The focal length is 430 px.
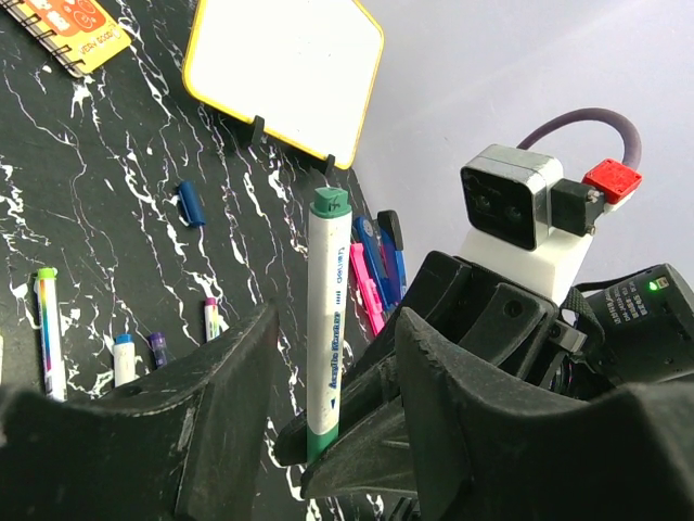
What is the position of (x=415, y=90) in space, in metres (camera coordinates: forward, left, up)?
(0.706, -0.128, 0.287)

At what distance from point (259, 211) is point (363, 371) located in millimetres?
321

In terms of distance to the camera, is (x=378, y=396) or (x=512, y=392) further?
(x=378, y=396)

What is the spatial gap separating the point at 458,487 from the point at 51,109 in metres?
0.365

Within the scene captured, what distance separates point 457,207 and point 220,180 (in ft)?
1.351

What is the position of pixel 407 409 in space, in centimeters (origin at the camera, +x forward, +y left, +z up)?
(12.0, -1.9, -4.1)

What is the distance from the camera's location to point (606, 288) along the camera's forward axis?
0.807ft

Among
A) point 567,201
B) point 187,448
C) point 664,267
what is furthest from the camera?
point 664,267

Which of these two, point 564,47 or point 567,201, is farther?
point 564,47

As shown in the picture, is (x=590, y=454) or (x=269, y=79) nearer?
(x=590, y=454)

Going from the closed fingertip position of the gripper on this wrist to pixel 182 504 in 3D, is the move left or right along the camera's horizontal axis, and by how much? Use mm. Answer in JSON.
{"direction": "left", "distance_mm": 24}

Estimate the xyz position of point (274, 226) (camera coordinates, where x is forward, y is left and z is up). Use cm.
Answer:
(49.0, 7.4, 4.2)

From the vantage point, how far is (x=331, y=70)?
0.549 m

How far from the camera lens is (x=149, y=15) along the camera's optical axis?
16.84 inches

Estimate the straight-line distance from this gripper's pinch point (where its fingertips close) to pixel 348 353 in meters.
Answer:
0.391

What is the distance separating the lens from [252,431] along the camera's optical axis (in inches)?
4.28

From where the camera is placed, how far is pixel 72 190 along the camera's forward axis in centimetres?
30.2

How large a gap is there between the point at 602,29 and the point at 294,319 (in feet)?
1.884

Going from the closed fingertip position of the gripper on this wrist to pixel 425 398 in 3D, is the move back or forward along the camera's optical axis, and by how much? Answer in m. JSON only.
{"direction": "back", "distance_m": 0.053}

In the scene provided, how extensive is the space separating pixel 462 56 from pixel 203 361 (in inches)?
27.79

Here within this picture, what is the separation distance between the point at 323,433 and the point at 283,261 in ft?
1.093

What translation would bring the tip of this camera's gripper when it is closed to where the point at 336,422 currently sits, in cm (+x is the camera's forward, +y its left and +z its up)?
(1.4, -0.1, -4.2)

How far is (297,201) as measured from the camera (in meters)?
0.546

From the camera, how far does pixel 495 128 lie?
659 mm

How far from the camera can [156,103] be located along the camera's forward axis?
397mm

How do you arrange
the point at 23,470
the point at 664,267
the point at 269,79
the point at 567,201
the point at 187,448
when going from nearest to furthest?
the point at 23,470 → the point at 187,448 → the point at 567,201 → the point at 664,267 → the point at 269,79

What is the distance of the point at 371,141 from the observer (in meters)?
0.752
